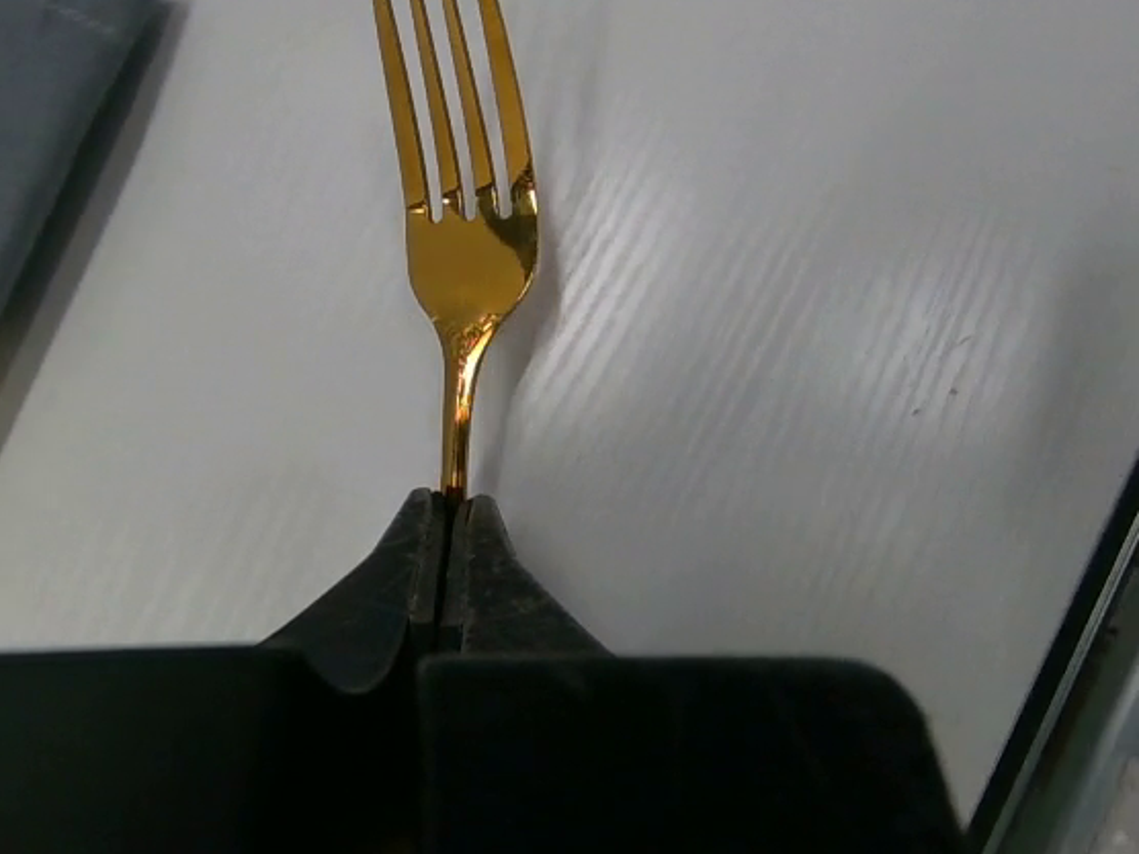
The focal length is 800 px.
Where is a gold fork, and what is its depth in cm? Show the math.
Location: (472, 263)
Edges: (405, 216), (535, 198)
Size in pixels = sqrt((535 - 405)^2 + (216 - 198)^2) = 131 px
True size: about 2.5 cm
Depth = focal length * true size / size in pixels = 800 * 2.5 / 131 = 15.3 cm
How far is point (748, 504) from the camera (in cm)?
15.7
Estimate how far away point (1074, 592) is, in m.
0.141
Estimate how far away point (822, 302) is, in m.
0.158
